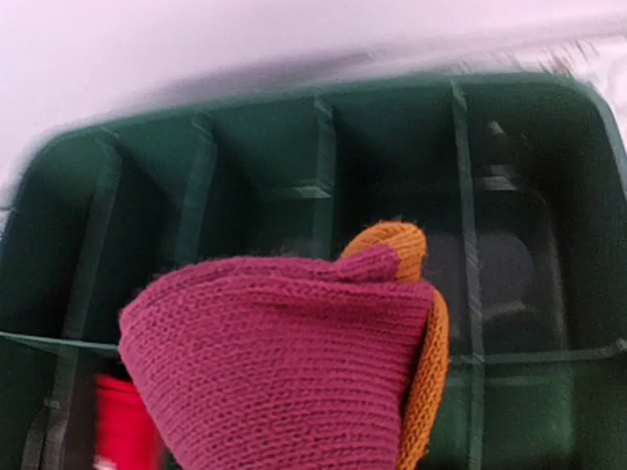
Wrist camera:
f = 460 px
Depth to the spot at pixel [446, 454], please. Report lengths in centimetres. Return JSON.

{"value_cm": 19.4}

Which is farther away in this picture, the spot at pixel [168, 324] or the spot at pixel [451, 455]? Return JSON.

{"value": "spot at pixel [451, 455]"}

What's the camera's distance to the spot at pixel [329, 226], in centimetres? Return JSON.

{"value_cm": 19.3}

Judging from the image, how far is the spot at pixel [329, 226] from the spot at pixel [19, 271], in centimetres? Return JSON.

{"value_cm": 17.5}

Measure the straight-line distance from the spot at pixel [451, 455] to the spot at pixel [202, 206]. Report lengths in centimetres. Return JSON.

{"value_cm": 16.6}

How far would I have to move to get from the spot at pixel [168, 324] to the spot at pixel [446, 454] in a straight line, in centimetres? Return JSON.

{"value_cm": 17.6}

So how far away from us is the spot at pixel [19, 271] in this picture, in centimetres? Return JSON.

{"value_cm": 22.2}

